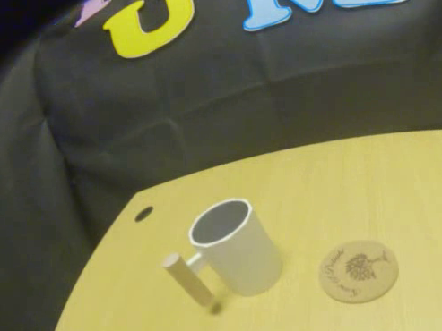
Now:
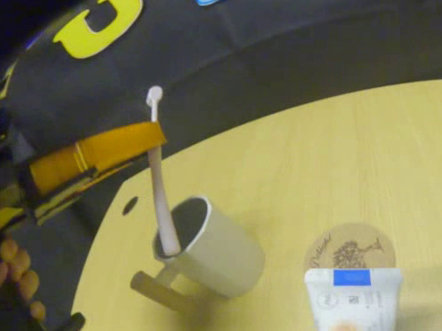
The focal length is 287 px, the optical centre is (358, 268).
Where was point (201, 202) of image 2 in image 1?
[240, 204]
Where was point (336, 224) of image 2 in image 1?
[348, 240]
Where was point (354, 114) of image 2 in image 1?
[364, 155]
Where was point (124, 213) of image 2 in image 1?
[136, 220]
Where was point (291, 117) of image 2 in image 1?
[308, 153]
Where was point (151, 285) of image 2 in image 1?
[185, 272]
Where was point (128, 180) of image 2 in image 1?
[142, 191]
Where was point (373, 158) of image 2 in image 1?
[380, 192]
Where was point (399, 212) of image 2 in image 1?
[402, 234]
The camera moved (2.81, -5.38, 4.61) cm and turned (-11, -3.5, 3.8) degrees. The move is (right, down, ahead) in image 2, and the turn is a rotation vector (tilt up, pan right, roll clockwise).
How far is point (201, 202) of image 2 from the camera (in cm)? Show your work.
Same point in image 1: (240, 204)
Lens distortion: too large to triangulate
Estimated depth: about 24.4 cm
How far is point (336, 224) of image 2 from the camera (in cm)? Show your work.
Same point in image 1: (348, 240)
Lens distortion: too large to triangulate
Estimated depth: about 30.0 cm
